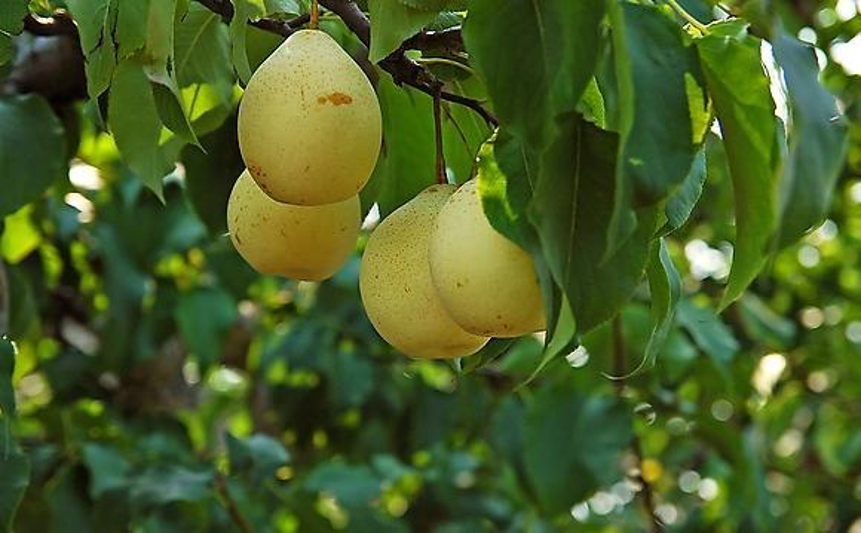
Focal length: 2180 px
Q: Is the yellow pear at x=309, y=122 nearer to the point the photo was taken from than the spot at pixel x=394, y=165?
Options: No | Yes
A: Yes
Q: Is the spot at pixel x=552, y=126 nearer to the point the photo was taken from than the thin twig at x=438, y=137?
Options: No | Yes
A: Yes
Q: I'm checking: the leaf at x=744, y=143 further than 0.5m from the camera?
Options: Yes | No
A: Yes
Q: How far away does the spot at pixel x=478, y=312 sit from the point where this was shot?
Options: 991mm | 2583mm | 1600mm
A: 991mm
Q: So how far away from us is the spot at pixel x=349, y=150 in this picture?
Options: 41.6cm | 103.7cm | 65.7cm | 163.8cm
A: 103.7cm
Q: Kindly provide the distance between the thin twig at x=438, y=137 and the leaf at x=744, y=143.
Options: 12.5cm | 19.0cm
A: 19.0cm
